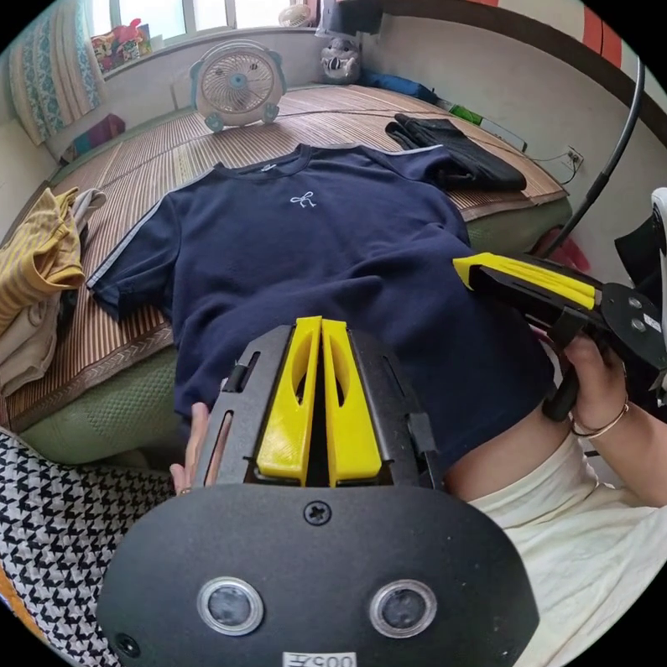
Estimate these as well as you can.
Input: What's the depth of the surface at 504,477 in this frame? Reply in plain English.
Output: The camera is 222mm from the surface at 504,477.
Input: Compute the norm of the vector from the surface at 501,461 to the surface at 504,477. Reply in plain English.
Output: Roughly 24mm.
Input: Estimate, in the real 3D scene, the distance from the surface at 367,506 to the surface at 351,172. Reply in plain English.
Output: 639mm
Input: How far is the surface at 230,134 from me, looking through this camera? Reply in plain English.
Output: It's 644mm away.
